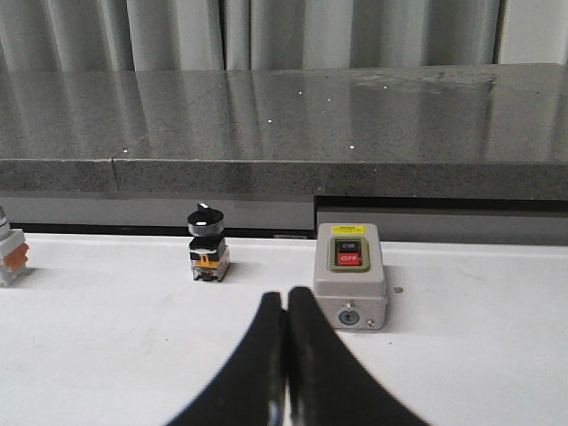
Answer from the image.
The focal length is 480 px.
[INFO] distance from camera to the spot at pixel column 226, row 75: 101.9 cm.
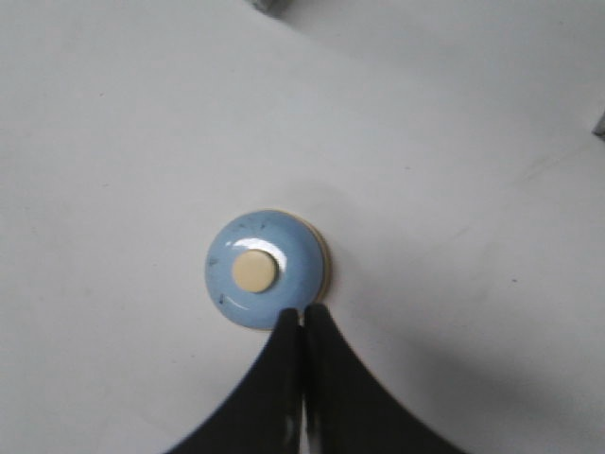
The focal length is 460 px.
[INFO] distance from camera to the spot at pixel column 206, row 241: 25.7 cm.
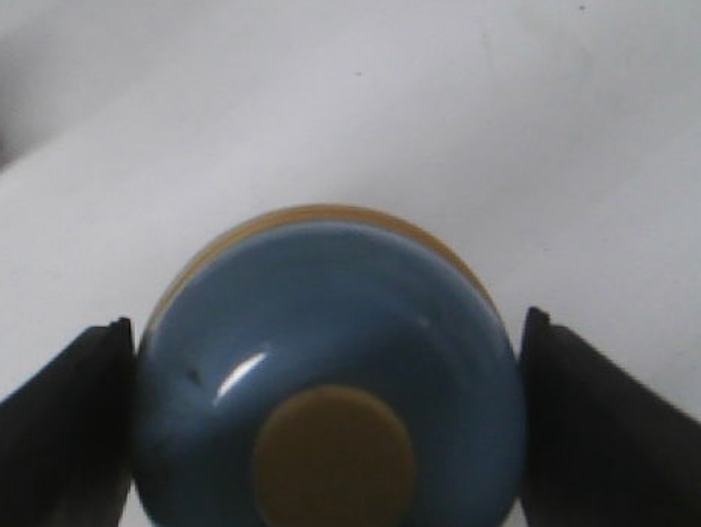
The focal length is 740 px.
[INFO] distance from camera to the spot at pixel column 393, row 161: 23.6 cm.
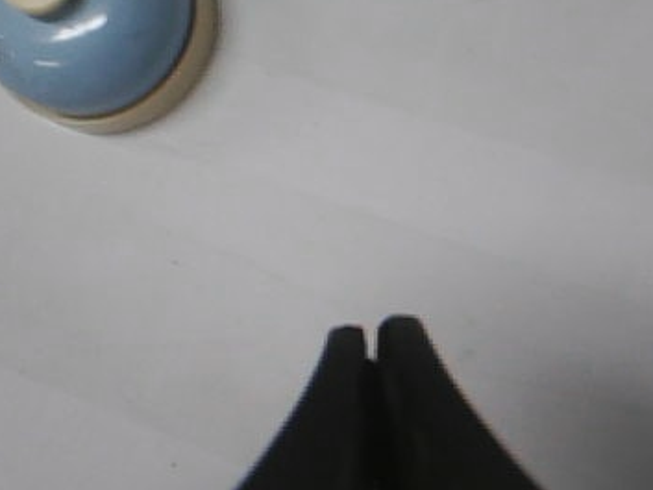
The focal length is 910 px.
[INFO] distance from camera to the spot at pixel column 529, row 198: 24.5 cm.
